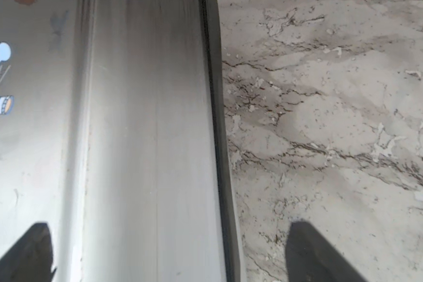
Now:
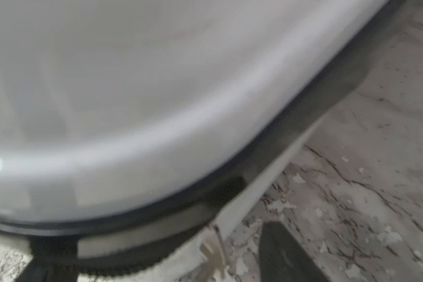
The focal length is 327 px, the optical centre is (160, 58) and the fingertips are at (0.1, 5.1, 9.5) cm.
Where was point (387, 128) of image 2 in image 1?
[240, 22]
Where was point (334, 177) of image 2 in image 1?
[228, 68]
